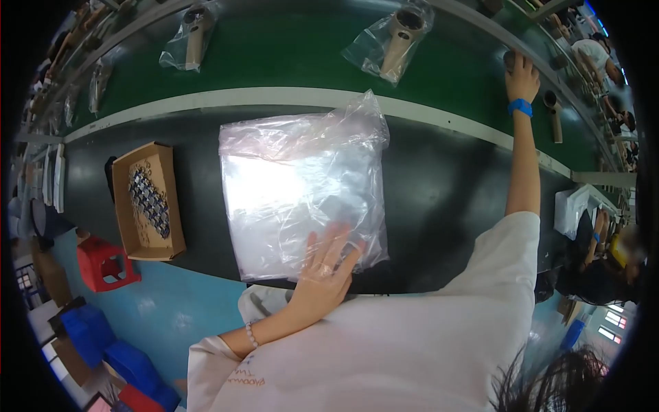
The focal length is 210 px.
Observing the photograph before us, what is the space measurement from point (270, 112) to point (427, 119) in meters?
0.261

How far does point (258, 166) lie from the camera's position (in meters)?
0.305

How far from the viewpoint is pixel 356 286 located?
35.5cm

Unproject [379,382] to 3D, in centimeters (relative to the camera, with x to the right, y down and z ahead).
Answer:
(4.8, 17.8, 14.9)

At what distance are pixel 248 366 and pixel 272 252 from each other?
0.601 ft

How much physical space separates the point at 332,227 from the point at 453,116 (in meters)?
0.298

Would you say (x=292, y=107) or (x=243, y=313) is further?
(x=243, y=313)

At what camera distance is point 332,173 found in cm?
31.7

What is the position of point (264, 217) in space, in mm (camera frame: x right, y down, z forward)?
(-104, 22, 314)

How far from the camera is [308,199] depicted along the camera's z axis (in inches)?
12.48

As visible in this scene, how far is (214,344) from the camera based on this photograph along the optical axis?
0.879 ft

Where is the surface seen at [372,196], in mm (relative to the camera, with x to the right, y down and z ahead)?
(64, -10, 321)

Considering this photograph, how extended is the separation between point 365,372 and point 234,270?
0.891 ft

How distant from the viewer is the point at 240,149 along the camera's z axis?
288mm

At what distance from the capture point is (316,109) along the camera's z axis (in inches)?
11.91

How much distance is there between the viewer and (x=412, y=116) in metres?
0.316

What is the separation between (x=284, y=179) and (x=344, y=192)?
0.093m

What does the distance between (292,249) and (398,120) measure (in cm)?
27.3

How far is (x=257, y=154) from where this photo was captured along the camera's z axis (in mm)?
292
